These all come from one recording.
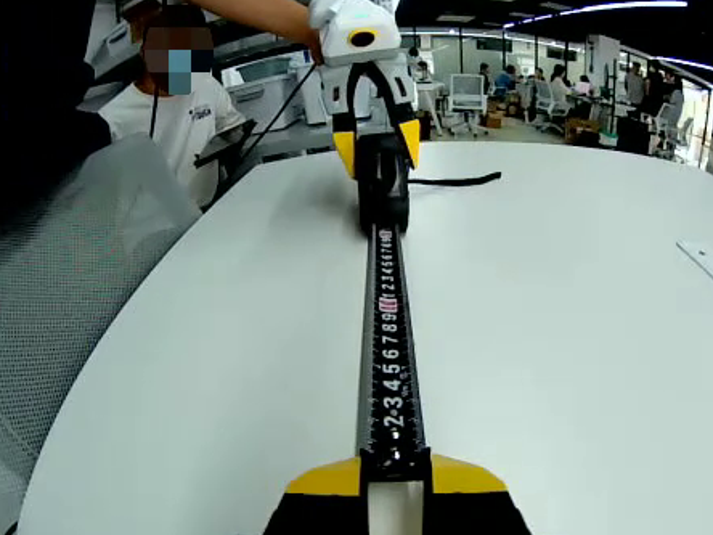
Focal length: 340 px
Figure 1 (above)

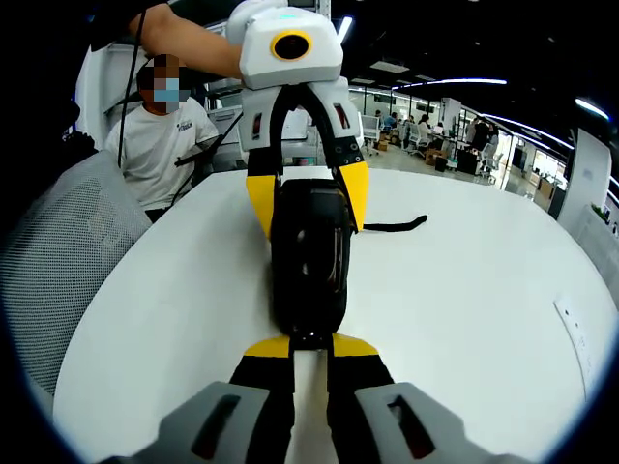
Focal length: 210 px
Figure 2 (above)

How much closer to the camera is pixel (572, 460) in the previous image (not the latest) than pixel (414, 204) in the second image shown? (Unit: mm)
199
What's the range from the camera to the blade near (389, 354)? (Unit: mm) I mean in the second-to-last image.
164
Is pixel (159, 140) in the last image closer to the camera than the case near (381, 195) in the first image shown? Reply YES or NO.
NO
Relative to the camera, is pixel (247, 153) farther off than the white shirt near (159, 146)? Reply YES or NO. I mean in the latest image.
NO
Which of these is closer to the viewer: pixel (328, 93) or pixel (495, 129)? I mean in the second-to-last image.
pixel (328, 93)
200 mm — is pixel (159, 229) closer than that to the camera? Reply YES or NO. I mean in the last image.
NO
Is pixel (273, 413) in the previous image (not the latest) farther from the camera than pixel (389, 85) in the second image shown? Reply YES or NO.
NO
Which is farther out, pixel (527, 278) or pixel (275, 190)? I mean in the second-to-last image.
pixel (275, 190)
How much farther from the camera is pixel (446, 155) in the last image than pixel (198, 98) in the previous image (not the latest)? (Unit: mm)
2610
